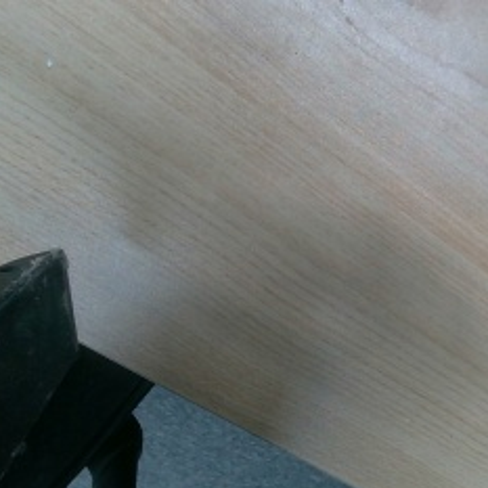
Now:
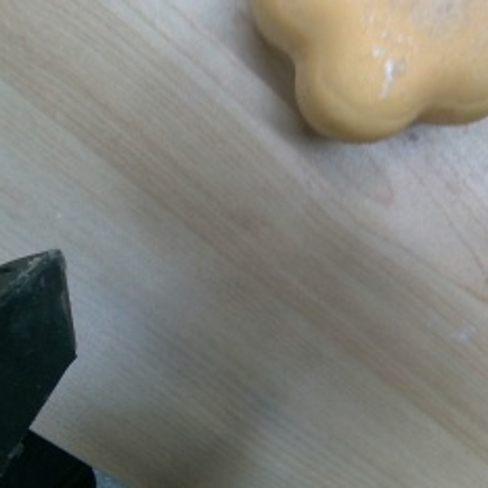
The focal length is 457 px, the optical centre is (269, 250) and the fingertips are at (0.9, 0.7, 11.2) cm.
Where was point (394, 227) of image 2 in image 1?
[447, 43]
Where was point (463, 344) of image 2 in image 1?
out of view
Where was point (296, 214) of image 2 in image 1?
[328, 35]
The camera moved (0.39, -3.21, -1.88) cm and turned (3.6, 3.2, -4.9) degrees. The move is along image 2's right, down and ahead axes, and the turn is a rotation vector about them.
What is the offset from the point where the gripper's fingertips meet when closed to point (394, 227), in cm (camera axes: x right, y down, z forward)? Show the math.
In image 1: (447, 43)
Lens distortion: small
Corrected for the turn = (447, 43) rotated by (-3.6, -3.2, 4.9) degrees = (429, 94)
Parallax in y = 94 - 227 = -133 px
Pixels from centre = 94 - 250 = -156 px
Depth = (focal length · move down - pixels from centre · move ahead) / parallax = (457 · (-3.21) - (-156) · (-1.88)) / (-133) = (-1466.97 - 293.28) / (-133) = -1760.25 / (-133) = 13.2 cm
Right of the camera = (x - centre x) · depth / focal length = (394 - 269) · 13.2 / 457 = 3.6 cm
Down from the camera = (y - centre y) · depth / focal length = (227 - 250) · 13.2 / 457 = -0.7 cm
Offset = (right, down, depth) - fingertips = (3.6, -0.7, 13.2) - (0.9, 0.7, 11.2) = (2.7, -1.4, 2.0) cm
Would the fingertips close on that exact spot? no
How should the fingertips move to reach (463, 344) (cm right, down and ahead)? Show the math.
In image 1: out of view, so can't triangulate
Depth by eye ≈ 14.2 cm
Right of the camera = (x - centre x) · depth / focal length = (463 - 269) · 14.2 / 457 = 6.0 cm
Down from the camera = (y - centre y) · depth / focal length = (344 - 250) · 14.2 / 457 = 2.9 cm
Offset = (right, down, depth) - fingertips = (6.0, 2.9, 14.2) - (0.9, 0.7, 11.2) = (5.1, 2.2, 3.0) cm
Would the fingertips close on that exact spot? no
